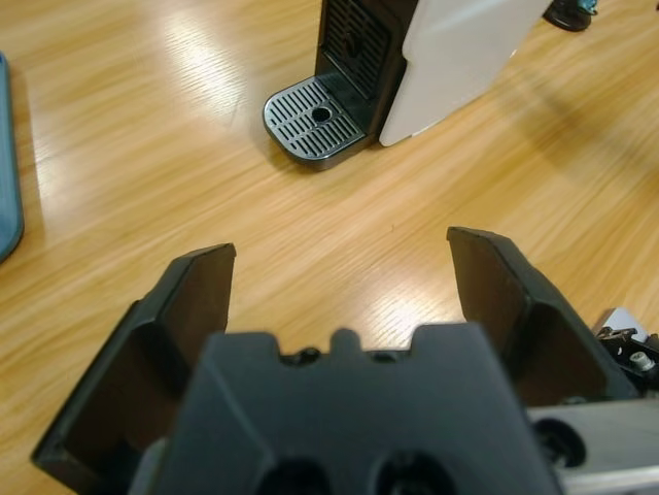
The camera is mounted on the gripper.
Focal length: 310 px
The real-world distance between the drip tray at pixel column 314, row 123 and the surface at column 579, row 28 is approximately 48.9 cm.
The drip tray at pixel column 314, row 123 has a depth from the camera of 28.7 cm.
The picture puts the surface at column 18, row 28 at a depth of 29.5 cm.
The range from the camera to the surface at column 109, row 212 is 25.5 cm.
The surface at column 33, row 398 has a depth from the camera of 20.6 cm.
The surface at column 221, row 123 is at a depth of 30.0 cm.
